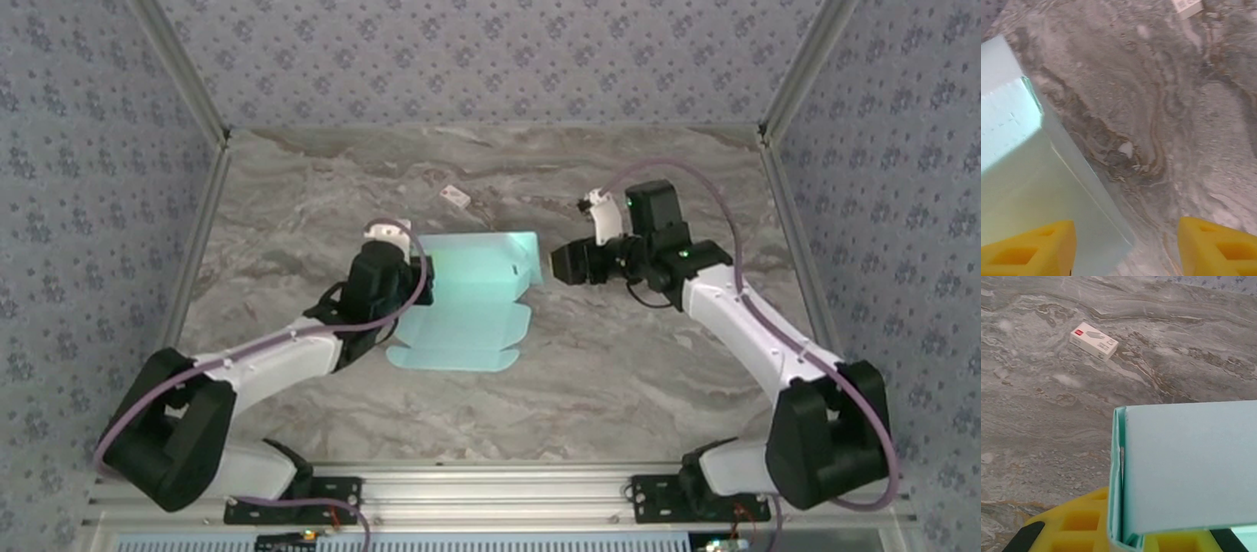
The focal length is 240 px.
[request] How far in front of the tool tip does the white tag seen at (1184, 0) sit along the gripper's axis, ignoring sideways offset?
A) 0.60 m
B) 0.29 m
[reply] B)
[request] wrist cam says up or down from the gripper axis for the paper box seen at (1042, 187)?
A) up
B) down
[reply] A)
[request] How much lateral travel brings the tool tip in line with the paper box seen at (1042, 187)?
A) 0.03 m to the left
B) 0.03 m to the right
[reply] A)
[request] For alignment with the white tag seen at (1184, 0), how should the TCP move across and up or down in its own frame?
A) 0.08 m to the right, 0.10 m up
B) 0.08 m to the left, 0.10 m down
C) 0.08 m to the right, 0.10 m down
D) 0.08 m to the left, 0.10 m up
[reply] A)
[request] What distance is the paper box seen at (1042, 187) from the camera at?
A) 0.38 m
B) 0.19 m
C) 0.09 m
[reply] C)
